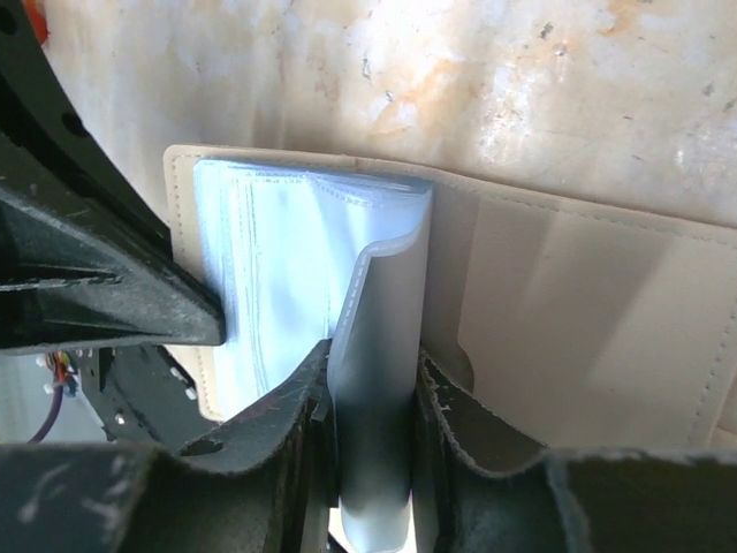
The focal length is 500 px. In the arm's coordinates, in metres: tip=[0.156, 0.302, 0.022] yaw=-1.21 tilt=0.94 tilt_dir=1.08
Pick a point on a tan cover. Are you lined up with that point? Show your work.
Tan cover: pixel (594, 298)
Where the gripper would land if lowered straight down: (395, 339)
Gap right in the image ≈ 0.059 m
Gap up in the image ≈ 0.024 m
Image right, in the arm's axes = (cos(yaw), sin(yaw)) = (cos(-1.21), sin(-1.21)) = (0.353, -0.936)
Image up, in the arm's axes = (-sin(yaw), cos(yaw)) = (0.936, 0.353)
Move = gap right · image right + gap up · image up = 0.059 · (0.353, -0.936) + 0.024 · (0.936, 0.353) = (0.043, -0.047) m
Goal = tip + move = (0.156, 0.302) + (0.043, -0.047) = (0.199, 0.255) m
Distance to move = √(0.043² + (-0.047)²) = 0.064 m
Lined up (within 0.02 m)? 0.064 ≥ 0.02, so no
